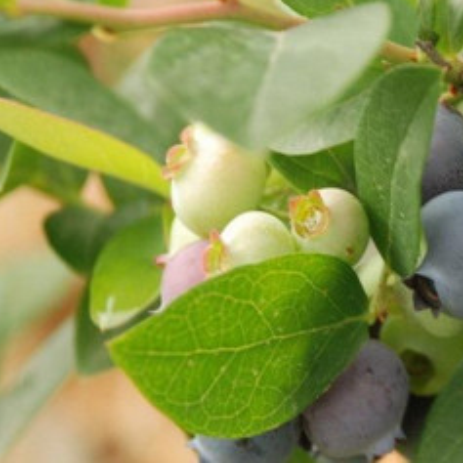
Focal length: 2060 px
- the dark green leaf at column 249, row 344 camera depth: 24.1 centimeters
- the dark green leaf at column 249, row 344 to the spot at pixel column 221, row 350 straight line: 0.4 centimeters
- camera range to the spot at pixel column 221, row 350: 23.8 centimeters
- greater camera distance (the spot at pixel column 233, row 350, the spot at pixel column 67, row 239): The spot at pixel column 67, row 239
- the spot at pixel column 426, row 286 z-depth: 24.2 centimeters
- real distance the spot at pixel column 233, row 350 to the spot at pixel column 67, row 239: 10.8 centimeters
